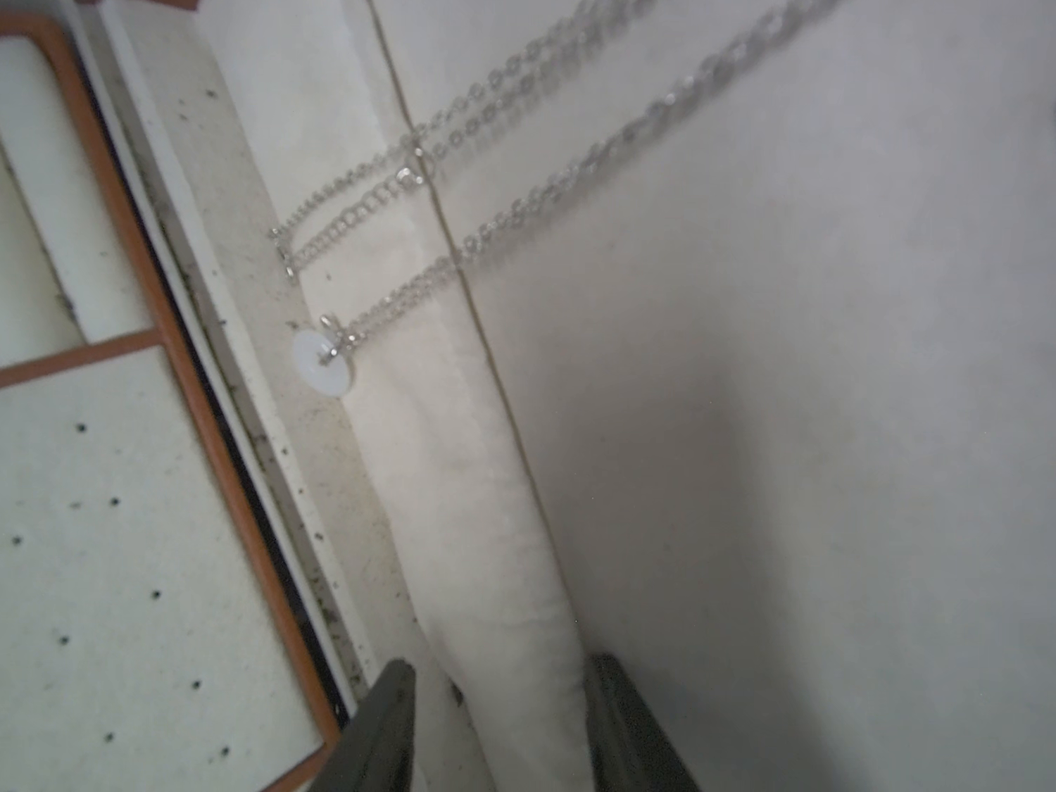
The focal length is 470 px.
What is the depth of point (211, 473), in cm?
10.0
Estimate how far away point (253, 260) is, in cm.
10.4
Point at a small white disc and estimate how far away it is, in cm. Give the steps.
Position in the image: (324, 363)
Edge pixels: (298, 331), (342, 395)
Size in pixels = sqrt((342 - 298)^2 + (395 - 331)^2) = 78 px
Actual size ≈ 1.7 cm
Depth = focal length * actual size / size in pixels = 470 * 1.7 / 78 = 10.2 cm
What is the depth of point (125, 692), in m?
0.091
